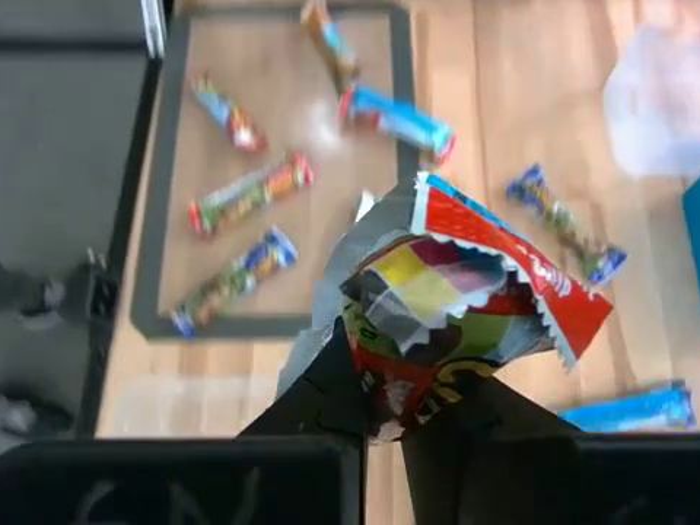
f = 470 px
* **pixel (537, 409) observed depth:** 6.5cm.
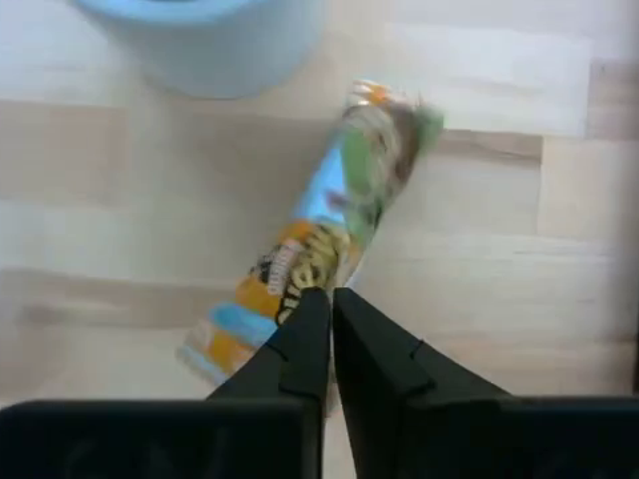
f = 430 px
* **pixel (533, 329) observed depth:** 19.1cm.
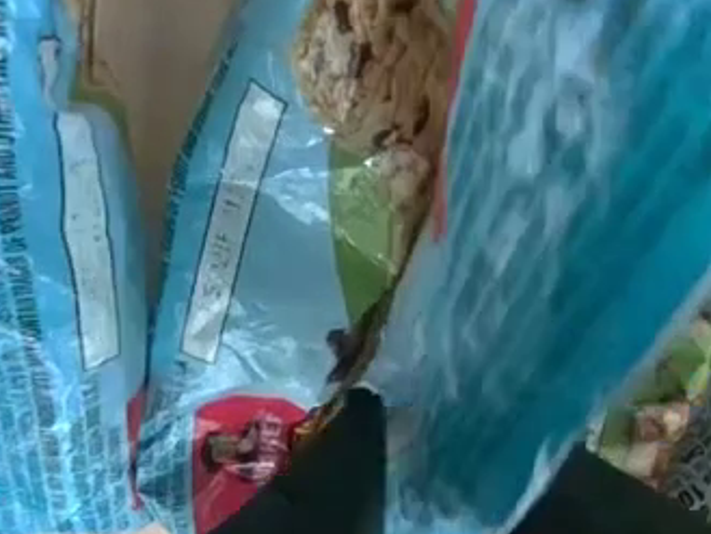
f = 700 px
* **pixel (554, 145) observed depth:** 6.9cm.
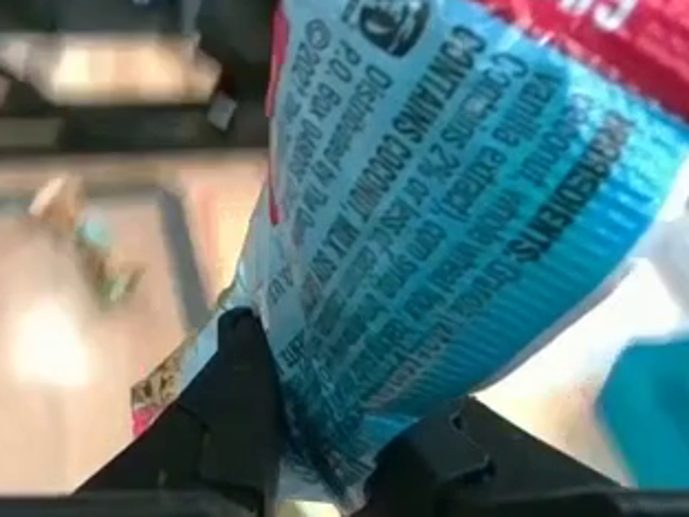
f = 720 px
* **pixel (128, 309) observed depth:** 54.2cm.
